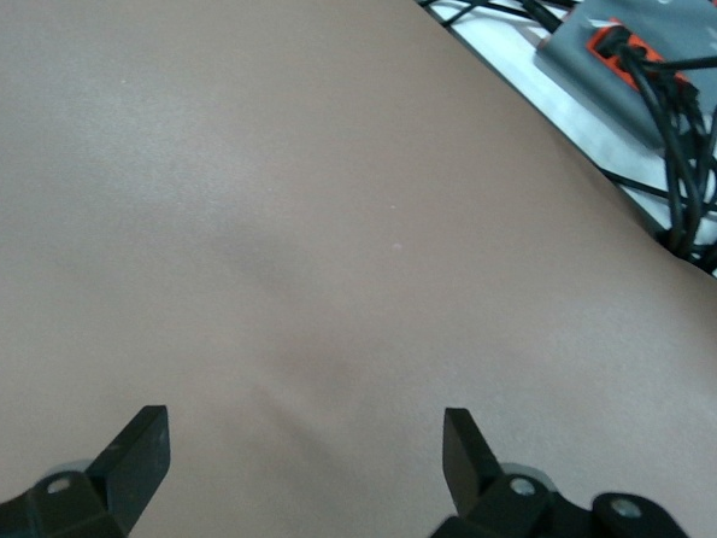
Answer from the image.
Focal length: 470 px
### Shift needed to aim at the grey box at 633,34, excluding any forward motion?
166 mm right, 171 mm up.

### I'd like the distance from the camera to the grey box at 633,34.
242 mm.

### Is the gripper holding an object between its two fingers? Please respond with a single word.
No

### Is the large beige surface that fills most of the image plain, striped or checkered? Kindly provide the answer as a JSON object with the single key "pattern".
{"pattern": "plain"}

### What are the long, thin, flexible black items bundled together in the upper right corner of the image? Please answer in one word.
Cables

